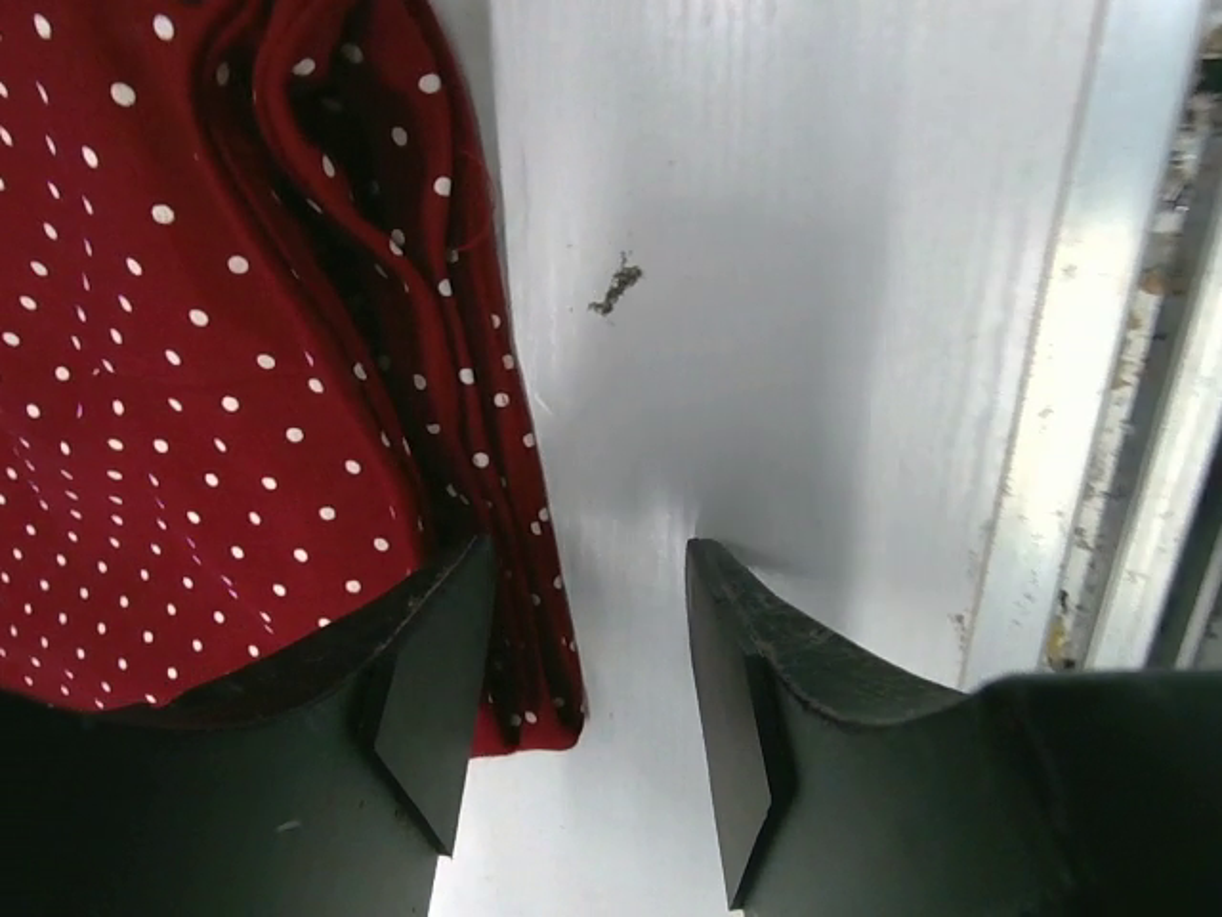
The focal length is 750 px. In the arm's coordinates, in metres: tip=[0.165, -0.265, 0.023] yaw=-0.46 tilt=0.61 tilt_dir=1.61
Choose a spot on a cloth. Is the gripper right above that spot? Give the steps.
Cloth: pixel (264, 400)
Where the gripper would land: (601, 532)
Offset right in the picture ~ -0.057 m
Offset up in the picture ~ 0.032 m
Picture right, in the arm's axes = (cos(yaw), sin(yaw)) = (cos(-0.46), sin(-0.46)) = (0.896, -0.444)
Picture up, in the arm's axes = (-sin(yaw), cos(yaw)) = (0.444, 0.896)
Move = offset right * picture right + offset up * picture up = -0.057 * (0.896, -0.444) + 0.032 * (0.444, 0.896) = (-0.037, 0.054) m
New position = tip + move = (0.165, -0.265) + (-0.037, 0.054) = (0.128, -0.211) m
Distance to move = sqrt((-0.037)**2 + 0.054**2) = 0.065 m
Lined up (within 0.02 m)? 0.065 >= 0.02, so no
